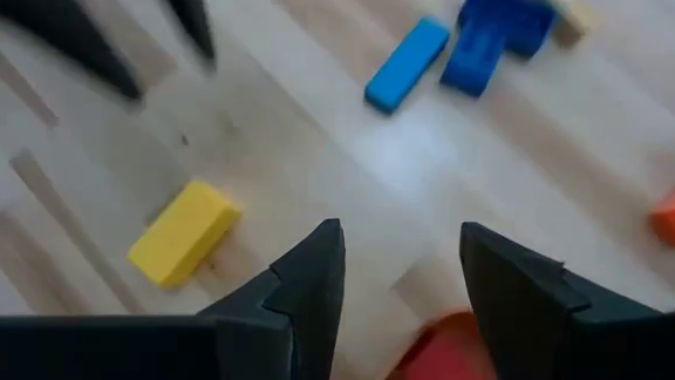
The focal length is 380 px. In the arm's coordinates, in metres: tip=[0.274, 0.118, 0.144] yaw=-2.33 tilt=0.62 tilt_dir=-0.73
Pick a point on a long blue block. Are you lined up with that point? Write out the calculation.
Long blue block: at (408, 63)
Where the gripper would land, going straight down: (391, 255)
Gap right in the image ≈ 0.013 m
Gap up in the image ≈ 0.133 m
Image right, in the arm's axes = (cos(yaw), sin(yaw)) = (cos(-2.33), sin(-2.33)) = (-0.688, -0.725)
Image up, in the arm's axes = (-sin(yaw), cos(yaw)) = (0.725, -0.688)
Move = gap right × image right + gap up × image up = 0.013 × (-0.688, -0.725) + 0.133 × (0.725, -0.688) = (0.087, -0.101) m
New position = tip + move = (0.274, 0.118) + (0.087, -0.101) = (0.361, 0.017) m
Length of the move = √(0.087² + (-0.101)²) = 0.133 m
Lined up (within 0.02 m)? 0.133 ≥ 0.02, so no
